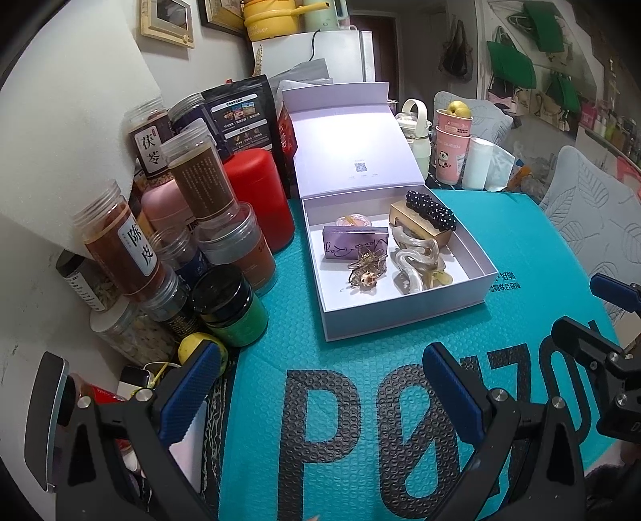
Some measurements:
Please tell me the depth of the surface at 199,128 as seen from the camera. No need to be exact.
20cm

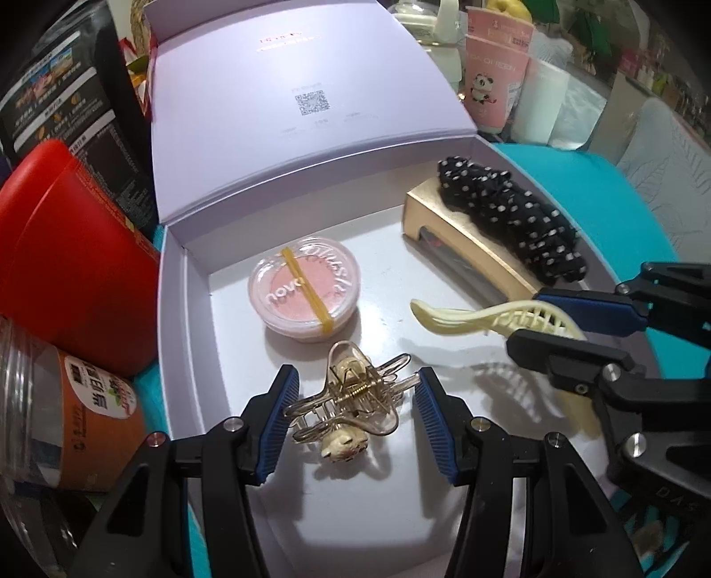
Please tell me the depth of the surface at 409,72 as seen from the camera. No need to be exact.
15cm

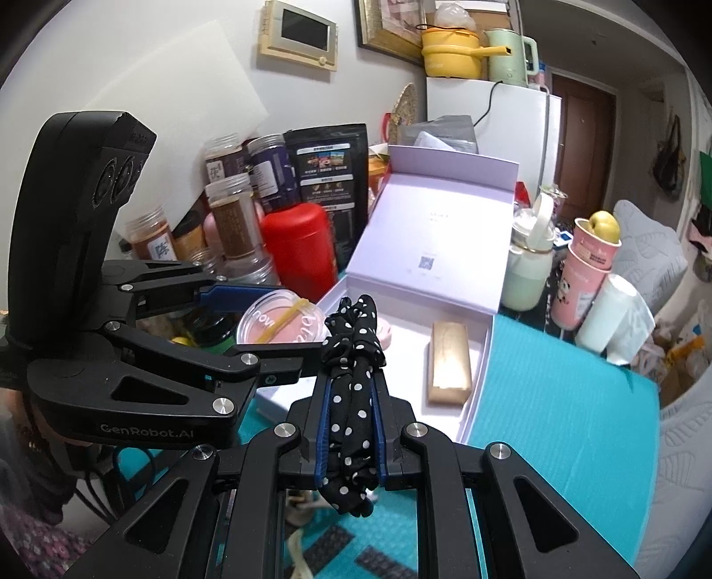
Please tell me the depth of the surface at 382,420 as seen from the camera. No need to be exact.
8cm

